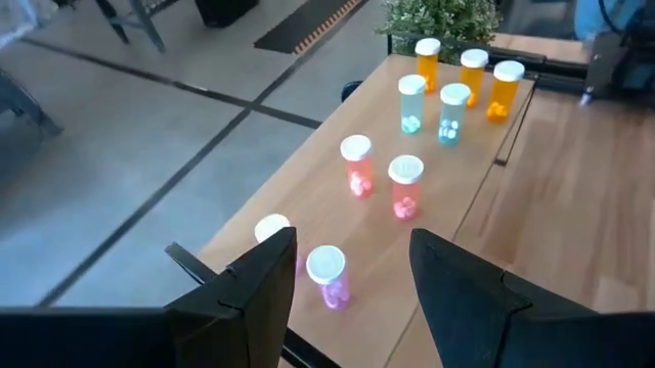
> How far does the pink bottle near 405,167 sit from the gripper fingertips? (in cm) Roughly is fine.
Something like 17 cm.
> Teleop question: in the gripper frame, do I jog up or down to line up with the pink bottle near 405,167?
The gripper should go down.
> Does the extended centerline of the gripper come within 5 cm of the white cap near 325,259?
No
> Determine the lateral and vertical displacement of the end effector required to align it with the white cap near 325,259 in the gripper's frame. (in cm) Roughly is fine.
Go 1 cm left and 7 cm down.
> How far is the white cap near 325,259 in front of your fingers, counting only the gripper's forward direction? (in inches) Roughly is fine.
Still 4 in.
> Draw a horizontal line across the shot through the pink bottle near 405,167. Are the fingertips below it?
Yes.
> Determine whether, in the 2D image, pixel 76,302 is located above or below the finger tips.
Pixel 76,302 appears below the finger tips in the 2D image.
